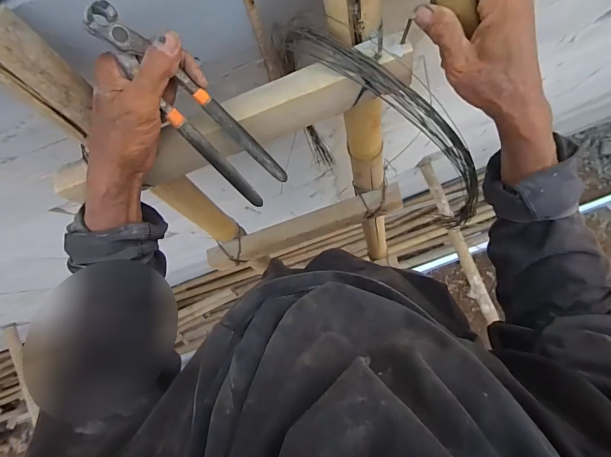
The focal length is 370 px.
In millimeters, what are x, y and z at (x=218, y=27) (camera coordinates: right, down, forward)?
(-101, -236, 429)

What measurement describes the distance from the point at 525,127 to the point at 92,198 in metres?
0.404

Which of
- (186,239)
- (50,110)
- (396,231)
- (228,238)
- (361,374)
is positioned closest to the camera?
(361,374)

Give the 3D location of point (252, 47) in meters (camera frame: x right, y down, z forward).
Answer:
(-0.068, -0.235, 0.475)

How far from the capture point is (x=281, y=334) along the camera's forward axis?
0.279 meters

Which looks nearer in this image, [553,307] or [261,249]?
[553,307]

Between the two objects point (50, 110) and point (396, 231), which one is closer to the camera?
point (50, 110)

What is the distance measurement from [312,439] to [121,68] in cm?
31.9

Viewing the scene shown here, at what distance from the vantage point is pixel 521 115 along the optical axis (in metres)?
0.330

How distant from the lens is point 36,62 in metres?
0.313

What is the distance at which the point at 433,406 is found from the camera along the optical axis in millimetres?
226

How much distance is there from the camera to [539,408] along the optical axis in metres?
0.254

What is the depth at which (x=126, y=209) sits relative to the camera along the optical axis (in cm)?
36.8

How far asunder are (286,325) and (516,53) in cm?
29.9

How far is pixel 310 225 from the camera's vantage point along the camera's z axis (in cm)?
68.6

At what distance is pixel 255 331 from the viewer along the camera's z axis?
11.46 inches

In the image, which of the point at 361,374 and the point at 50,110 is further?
the point at 50,110

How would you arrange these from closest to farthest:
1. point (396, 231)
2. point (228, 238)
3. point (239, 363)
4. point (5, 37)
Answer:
point (239, 363), point (5, 37), point (228, 238), point (396, 231)

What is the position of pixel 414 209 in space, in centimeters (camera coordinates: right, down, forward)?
(82.5, -14.3, 277.4)

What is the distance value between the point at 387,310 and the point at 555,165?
0.209 metres

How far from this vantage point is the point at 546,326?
0.351 metres

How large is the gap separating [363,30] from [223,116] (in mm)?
162

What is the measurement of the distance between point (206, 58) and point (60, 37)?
0.511ft
